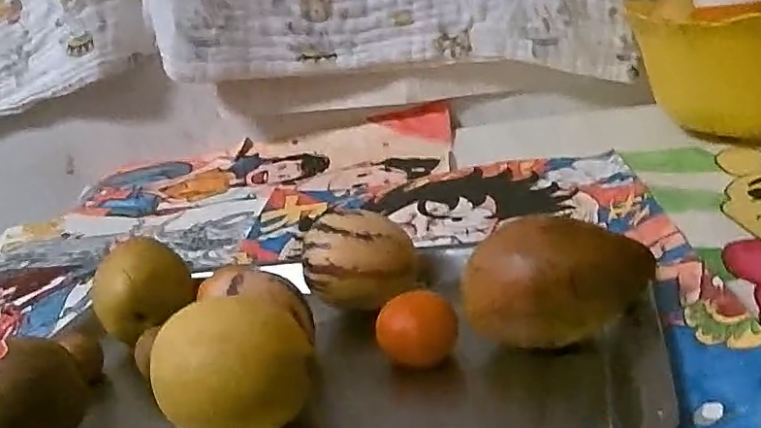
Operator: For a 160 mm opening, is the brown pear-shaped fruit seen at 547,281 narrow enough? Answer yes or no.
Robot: yes
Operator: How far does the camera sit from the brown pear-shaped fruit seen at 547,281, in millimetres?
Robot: approx. 264 mm
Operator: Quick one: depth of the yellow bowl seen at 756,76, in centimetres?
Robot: approx. 44.4 cm
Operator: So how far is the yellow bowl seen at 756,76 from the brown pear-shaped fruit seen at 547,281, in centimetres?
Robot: approx. 30.1 cm
